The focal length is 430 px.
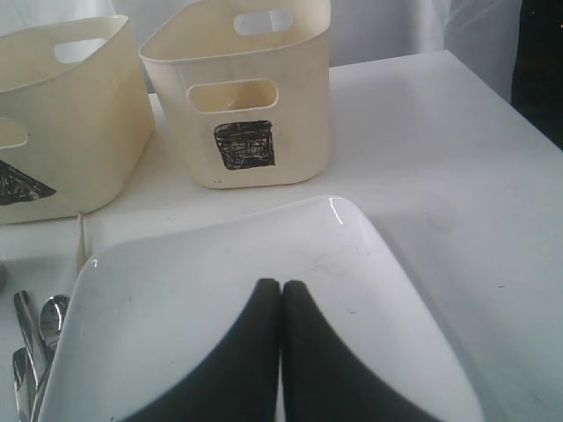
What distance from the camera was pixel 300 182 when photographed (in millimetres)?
464

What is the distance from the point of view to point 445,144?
481 mm

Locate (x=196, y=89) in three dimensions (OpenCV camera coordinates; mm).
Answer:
(-79, -98, 411)

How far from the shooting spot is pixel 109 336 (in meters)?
0.327

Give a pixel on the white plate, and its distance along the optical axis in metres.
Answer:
(177, 289), 0.359 metres

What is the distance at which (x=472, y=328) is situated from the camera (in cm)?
29.2

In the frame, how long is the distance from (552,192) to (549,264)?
3.65 inches

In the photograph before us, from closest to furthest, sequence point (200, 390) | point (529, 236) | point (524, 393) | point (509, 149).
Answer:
point (200, 390) < point (524, 393) < point (529, 236) < point (509, 149)

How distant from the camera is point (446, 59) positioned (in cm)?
67.6

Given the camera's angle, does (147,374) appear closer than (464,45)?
Yes

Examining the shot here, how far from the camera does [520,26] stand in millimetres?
752

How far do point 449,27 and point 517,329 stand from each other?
1.954 feet

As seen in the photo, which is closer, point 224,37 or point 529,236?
point 529,236

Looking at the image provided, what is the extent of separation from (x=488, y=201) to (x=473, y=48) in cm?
47.0

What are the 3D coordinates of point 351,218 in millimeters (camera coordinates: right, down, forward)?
(63, 22, 384)

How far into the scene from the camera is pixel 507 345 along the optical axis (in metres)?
0.279

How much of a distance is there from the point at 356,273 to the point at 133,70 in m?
0.381

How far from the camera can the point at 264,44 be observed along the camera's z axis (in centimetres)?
64.5
